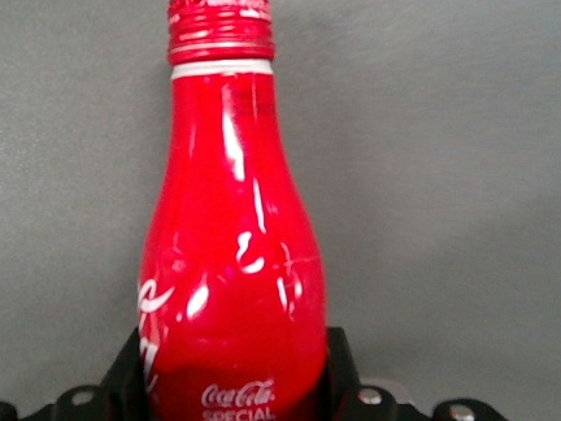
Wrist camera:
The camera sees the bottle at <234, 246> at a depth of 0.113 metres.
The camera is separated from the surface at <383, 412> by 0.104 metres.
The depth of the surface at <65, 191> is 0.169 metres.
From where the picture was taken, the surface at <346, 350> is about 0.136 metres away.
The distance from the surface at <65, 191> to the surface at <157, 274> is 0.073 metres.
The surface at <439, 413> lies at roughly 0.106 metres from the camera.
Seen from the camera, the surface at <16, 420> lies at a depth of 0.107 metres.
